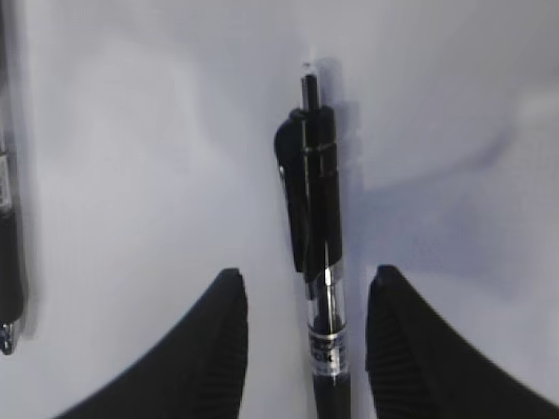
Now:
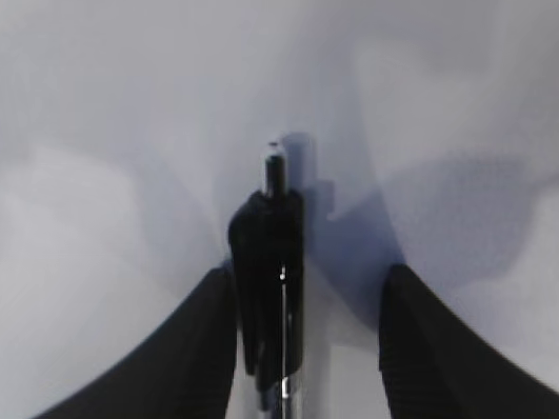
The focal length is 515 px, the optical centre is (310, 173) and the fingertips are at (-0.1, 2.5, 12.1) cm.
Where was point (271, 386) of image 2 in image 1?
[314, 279]
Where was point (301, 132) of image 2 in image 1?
[331, 57]
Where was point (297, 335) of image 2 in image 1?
[335, 227]
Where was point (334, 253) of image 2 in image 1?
[364, 169]
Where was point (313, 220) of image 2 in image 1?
[343, 133]
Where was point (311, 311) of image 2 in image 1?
[346, 212]
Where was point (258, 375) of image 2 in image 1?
[305, 269]
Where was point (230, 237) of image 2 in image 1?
[276, 148]
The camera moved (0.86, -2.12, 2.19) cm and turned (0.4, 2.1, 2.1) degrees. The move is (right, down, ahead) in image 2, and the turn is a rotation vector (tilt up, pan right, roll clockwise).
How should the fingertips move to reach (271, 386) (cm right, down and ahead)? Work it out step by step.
Same point in image 1: (314, 279)
Lens distortion: small
Corrected for the turn = (314, 279) rotated by (-0.4, -2.1, -2.1) degrees = (299, 283)
Disparity in y = 283 - 386 = -103 px
Pixels from centre = 283 - 173 = 110 px
Depth = (focal length × move down - pixels from centre × move ahead) / disparity = (515 × (-2.12) - 110 × 2.19) / (-103) = (-1091.8 - 240.9) / (-103) = -1332.7 / (-103) = 12.9 cm
Right of the camera = (x - centre x) × depth / focal length = (271 - 310) × 12.9 / 515 = -1.0 cm
Down from the camera = (y - centre y) × depth / focal length = (386 - 173) × 12.9 / 515 = 5.3 cm
From the fingertips = (right, down, depth) - fingertips = (-1.0, 5.3, 12.9) - (-0.1, 2.5, 12.1) = (-0.9, 2.8, 0.8) cm
Is that point where the fingertips would close? no
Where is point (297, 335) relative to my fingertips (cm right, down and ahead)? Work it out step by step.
Same point in image 1: (335, 227)
Lens distortion: small
Corrected for the turn = (335, 227) rotated by (-0.4, -2.1, -2.1) degrees = (318, 230)
Disparity in y = 230 - 335 = -105 px
Pixels from centre = 230 - 173 = 57 px
Depth = (focal length × move down - pixels from centre × move ahead) / disparity = (515 × (-2.12) - 57 × 2.19) / (-105) = (-1091.8 - 124.83) / (-105) = -1216.63 / (-105) = 11.6 cm
Right of the camera = (x - centre x) × depth / focal length = (297 - 310) × 11.6 / 515 = -0.3 cm
Down from the camera = (y - centre y) × depth / focal length = (335 - 173) × 11.6 / 515 = 3.6 cm
From the fingertips = (right, down, depth) - fingertips = (-0.3, 3.6, 11.6) - (-0.1, 2.5, 12.1) = (-0.2, 1.1, -0.5) cm
Is that point where the fingertips would close? yes
